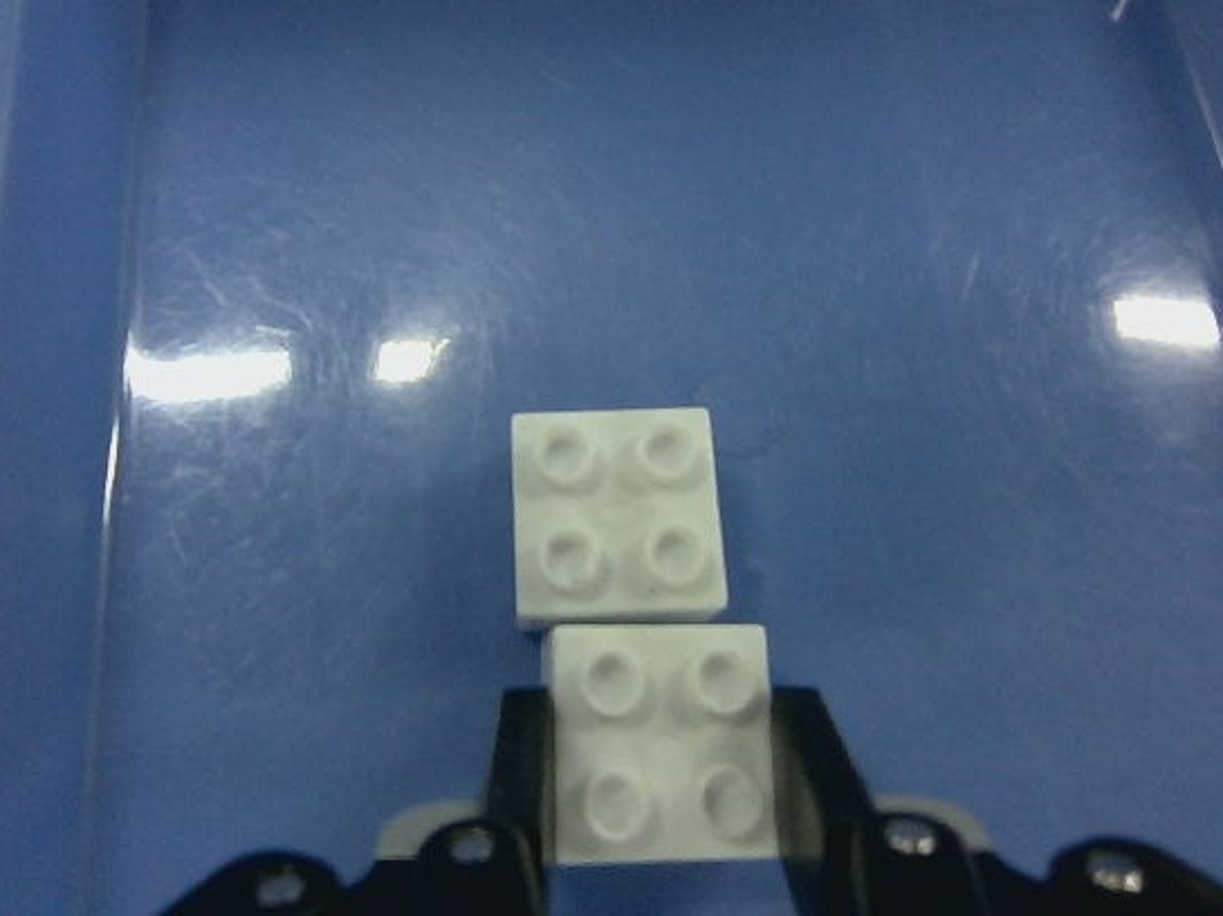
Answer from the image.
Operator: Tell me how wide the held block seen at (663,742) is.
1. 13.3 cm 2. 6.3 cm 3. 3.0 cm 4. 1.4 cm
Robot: 3. 3.0 cm
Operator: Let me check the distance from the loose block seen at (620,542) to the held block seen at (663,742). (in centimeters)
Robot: 2.9 cm
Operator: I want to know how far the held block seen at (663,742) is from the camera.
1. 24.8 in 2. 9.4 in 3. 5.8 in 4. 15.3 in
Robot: 3. 5.8 in
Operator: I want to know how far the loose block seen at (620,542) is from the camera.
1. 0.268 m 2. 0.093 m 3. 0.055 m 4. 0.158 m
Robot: 4. 0.158 m
